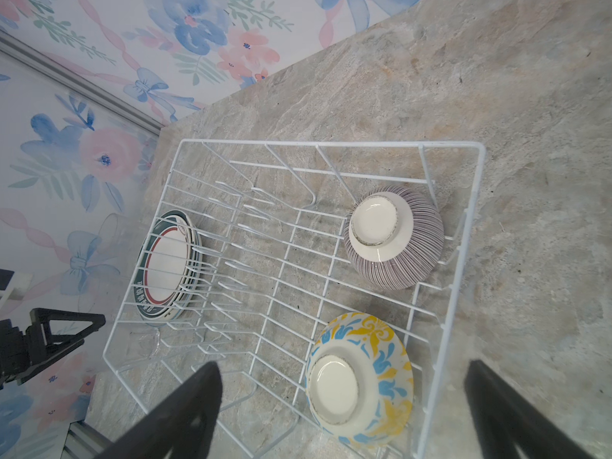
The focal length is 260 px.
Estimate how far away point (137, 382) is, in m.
0.510
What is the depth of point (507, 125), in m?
0.294
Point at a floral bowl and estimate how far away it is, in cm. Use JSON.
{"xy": [359, 383], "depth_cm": 22.7}
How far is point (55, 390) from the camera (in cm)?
57.5
